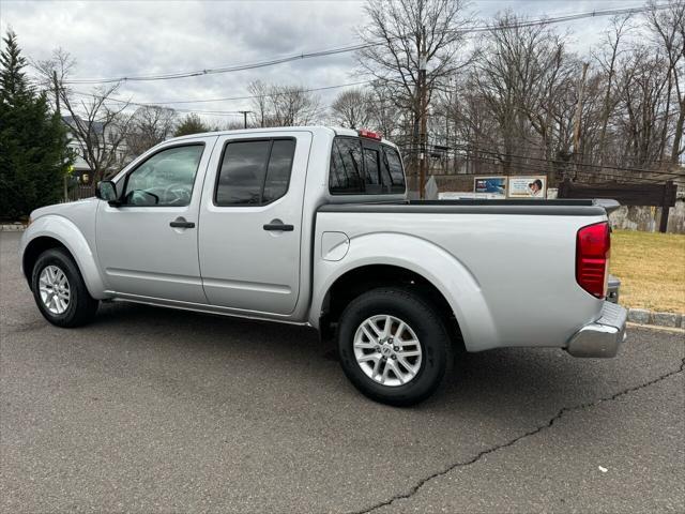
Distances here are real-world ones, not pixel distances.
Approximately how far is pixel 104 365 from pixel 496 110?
4057 centimetres

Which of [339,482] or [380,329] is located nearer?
[339,482]

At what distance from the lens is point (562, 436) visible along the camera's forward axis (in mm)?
3041

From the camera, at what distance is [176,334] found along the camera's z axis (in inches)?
195

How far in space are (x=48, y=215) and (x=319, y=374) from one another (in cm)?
334

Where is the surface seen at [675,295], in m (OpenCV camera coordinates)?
(4.51, 0.51, 6.51)

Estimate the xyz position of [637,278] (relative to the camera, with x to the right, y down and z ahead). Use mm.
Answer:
(4756, 354, 7754)

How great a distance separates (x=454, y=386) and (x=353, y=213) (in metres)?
1.59

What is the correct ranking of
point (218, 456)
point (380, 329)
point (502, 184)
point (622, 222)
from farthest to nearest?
point (502, 184)
point (622, 222)
point (380, 329)
point (218, 456)

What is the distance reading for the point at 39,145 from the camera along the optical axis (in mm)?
17078

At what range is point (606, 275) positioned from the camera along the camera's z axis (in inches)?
109

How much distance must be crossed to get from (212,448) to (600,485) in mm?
2148

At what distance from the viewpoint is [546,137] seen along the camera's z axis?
39281mm

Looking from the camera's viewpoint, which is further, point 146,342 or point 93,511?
point 146,342

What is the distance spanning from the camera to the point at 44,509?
2.30 meters

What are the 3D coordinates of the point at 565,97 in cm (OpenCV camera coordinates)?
(1797, -1280, 3872)

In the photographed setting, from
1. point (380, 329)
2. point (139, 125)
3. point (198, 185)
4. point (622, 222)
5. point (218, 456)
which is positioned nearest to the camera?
point (218, 456)

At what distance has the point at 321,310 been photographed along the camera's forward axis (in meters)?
3.61

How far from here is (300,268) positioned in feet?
11.8

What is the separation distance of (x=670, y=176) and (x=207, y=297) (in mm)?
34680

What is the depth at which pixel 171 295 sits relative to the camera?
4.32 metres

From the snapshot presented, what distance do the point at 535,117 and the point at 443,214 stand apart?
4091 cm

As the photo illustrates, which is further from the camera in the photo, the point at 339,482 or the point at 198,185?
the point at 198,185
